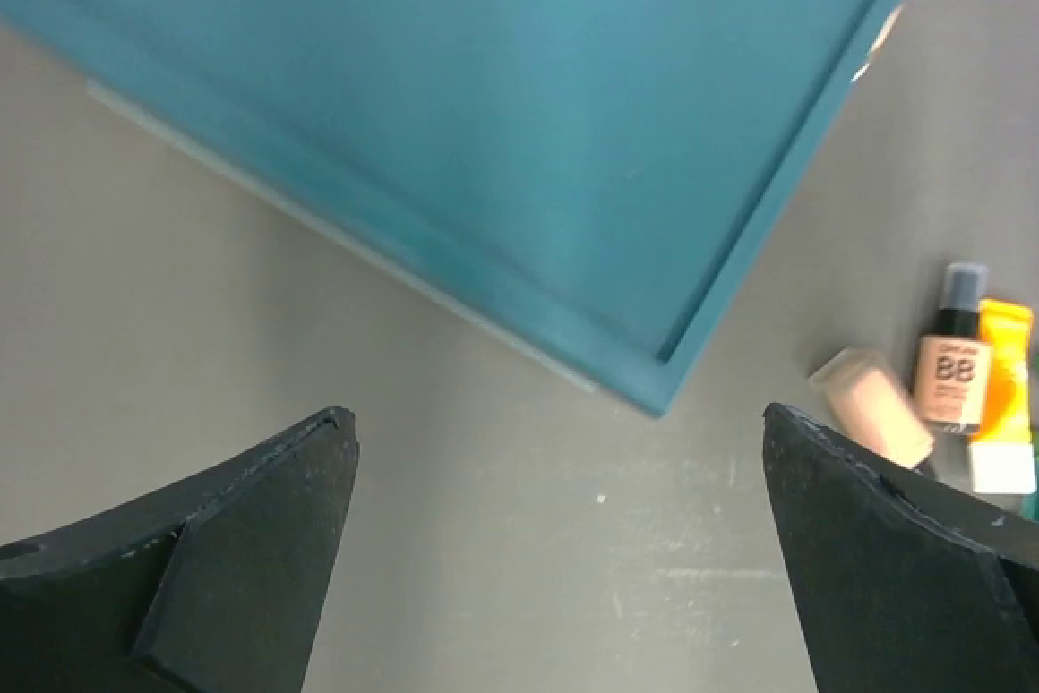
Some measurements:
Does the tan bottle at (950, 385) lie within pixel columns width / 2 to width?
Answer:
Yes
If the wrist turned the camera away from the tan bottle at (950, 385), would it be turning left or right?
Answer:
Left
